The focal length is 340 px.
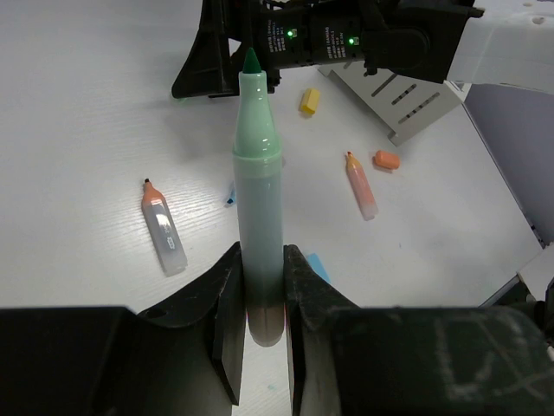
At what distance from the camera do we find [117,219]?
33.6cm

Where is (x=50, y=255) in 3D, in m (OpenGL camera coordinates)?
(-0.205, -0.038, -0.301)

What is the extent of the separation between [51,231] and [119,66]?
0.683ft

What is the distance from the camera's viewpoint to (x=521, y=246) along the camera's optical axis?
64.2cm

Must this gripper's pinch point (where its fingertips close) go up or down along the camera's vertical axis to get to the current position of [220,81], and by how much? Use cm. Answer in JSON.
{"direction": "up", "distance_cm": 14.3}

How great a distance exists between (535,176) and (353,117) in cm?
44.5

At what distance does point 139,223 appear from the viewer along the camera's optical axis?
34.4 cm

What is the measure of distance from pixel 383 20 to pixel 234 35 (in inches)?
5.42

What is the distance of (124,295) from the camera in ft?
1.039

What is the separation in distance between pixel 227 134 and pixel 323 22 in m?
0.180

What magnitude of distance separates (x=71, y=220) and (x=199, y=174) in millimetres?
138

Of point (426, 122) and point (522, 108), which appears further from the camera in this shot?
point (522, 108)

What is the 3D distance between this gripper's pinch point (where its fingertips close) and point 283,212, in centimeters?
27.8

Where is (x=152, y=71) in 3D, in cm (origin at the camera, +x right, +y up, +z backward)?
(-15.5, 17.2, -41.1)

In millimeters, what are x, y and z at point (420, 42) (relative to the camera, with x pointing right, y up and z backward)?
(110, 133, -261)

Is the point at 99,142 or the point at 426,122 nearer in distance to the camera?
the point at 99,142

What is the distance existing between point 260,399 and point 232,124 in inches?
12.56

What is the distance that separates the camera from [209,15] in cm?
31.1

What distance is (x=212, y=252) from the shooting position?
1.209 feet

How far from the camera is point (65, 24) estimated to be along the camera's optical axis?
1.248ft

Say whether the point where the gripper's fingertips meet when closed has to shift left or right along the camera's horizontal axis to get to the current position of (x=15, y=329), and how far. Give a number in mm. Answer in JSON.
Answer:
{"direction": "left", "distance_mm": 21}

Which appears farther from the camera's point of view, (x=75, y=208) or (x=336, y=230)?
(x=336, y=230)

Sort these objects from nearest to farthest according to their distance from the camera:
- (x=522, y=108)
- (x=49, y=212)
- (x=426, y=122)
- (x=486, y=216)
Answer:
(x=49, y=212) → (x=426, y=122) → (x=486, y=216) → (x=522, y=108)

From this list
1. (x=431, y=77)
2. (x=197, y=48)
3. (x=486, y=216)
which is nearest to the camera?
(x=431, y=77)

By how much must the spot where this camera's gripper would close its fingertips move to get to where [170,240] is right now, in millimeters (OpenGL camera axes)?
(-105, -12, -193)

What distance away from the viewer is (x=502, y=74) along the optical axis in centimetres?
26.6

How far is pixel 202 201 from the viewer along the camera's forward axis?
1.257 ft
